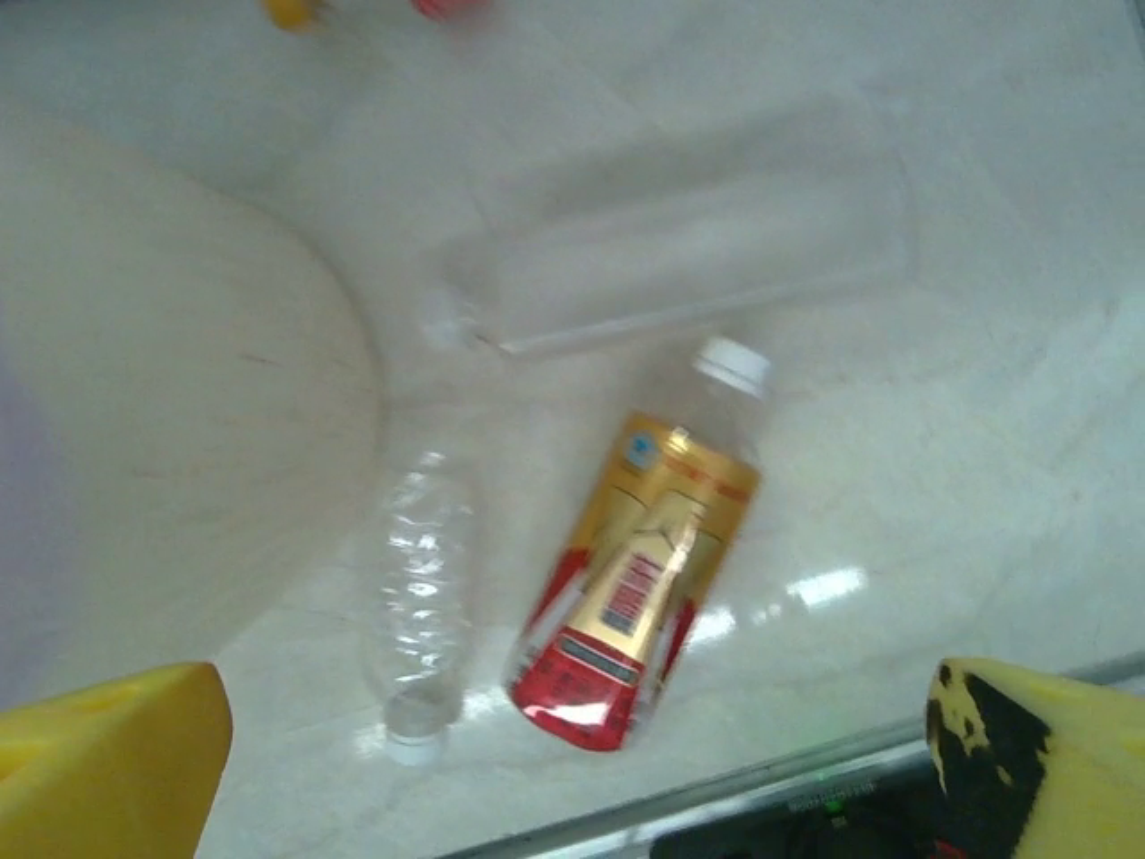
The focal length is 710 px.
| width across the brown-and-orange labelled plastic bottle near column 605, row 630 | 60 millimeters |
| length of the brown-and-orange labelled plastic bottle near column 605, row 630 | 182 millimeters |
| depth of the brown-and-orange labelled plastic bottle near column 605, row 630 | 289 millimeters |
